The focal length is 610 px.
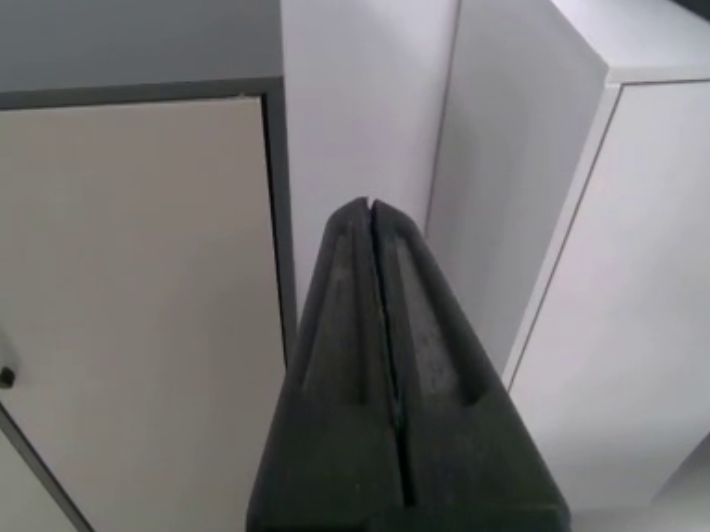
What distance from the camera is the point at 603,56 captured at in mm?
348

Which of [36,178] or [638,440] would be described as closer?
[36,178]

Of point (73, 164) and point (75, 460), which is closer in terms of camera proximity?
point (73, 164)

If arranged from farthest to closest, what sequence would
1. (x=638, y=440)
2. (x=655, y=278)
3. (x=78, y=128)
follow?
(x=638, y=440)
(x=655, y=278)
(x=78, y=128)

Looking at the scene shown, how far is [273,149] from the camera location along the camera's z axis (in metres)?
0.36

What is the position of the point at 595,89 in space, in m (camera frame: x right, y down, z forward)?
(0.140, -0.103, 0.355)

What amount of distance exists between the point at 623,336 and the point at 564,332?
56 mm

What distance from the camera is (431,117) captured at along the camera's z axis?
676 millimetres

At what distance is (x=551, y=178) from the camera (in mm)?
418

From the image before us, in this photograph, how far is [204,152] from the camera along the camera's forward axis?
35.1 centimetres

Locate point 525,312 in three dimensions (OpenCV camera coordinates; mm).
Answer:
(132, 36, 481)

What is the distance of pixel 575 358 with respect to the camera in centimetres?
53.3

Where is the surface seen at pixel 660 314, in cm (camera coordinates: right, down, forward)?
(24.7, 3.9, 50.3)

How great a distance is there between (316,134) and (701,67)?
0.41m

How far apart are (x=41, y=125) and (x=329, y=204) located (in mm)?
450

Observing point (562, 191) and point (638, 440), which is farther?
point (638, 440)

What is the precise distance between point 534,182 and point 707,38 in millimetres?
136

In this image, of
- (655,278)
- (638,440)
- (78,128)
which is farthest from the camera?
(638,440)

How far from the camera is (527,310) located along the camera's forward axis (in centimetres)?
47.9

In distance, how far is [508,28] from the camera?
473mm

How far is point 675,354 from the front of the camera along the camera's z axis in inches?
21.59

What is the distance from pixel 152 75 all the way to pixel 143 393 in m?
0.29

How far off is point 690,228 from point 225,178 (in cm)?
32.3
